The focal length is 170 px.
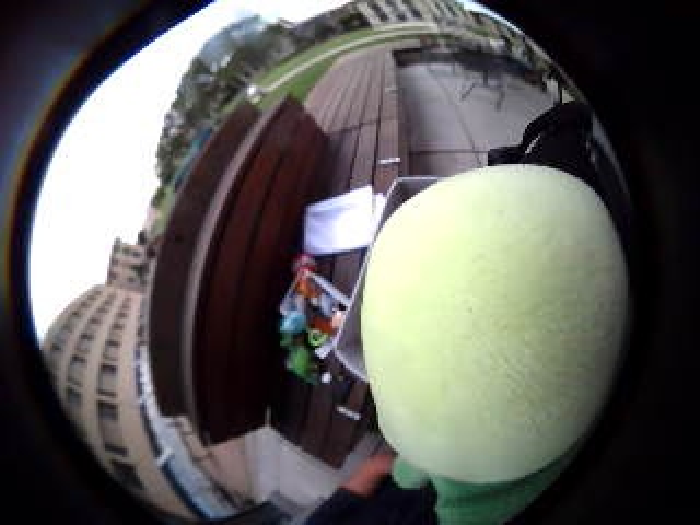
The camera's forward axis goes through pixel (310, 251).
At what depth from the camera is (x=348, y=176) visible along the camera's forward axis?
102.5 centimetres

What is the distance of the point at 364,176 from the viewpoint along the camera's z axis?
0.955 meters

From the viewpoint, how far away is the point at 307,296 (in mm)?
843

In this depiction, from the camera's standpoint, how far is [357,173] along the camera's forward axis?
0.988 meters

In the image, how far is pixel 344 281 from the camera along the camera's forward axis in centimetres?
81.9
